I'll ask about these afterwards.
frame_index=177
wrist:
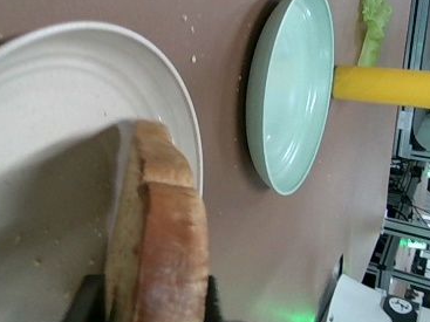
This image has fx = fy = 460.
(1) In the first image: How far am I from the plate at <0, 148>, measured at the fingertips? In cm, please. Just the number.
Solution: 8.6
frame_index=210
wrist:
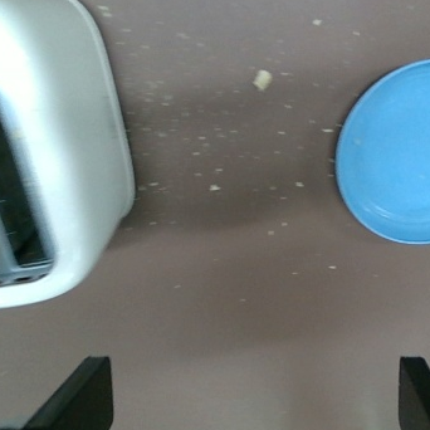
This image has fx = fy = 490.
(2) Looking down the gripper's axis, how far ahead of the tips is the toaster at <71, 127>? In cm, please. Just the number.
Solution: 18.4
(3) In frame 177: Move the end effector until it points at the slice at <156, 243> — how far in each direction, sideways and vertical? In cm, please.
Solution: right: 0.4; up: 3.0
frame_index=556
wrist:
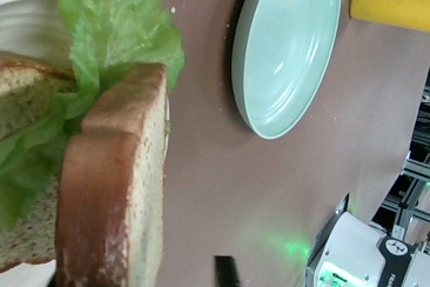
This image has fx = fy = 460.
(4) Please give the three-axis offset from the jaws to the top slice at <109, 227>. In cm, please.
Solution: left: 0.4; up: 4.2; back: 6.2
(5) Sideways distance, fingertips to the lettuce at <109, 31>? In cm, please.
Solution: left: 2.3
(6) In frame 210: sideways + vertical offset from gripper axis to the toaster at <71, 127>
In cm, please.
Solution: left: 14.2; up: 8.5
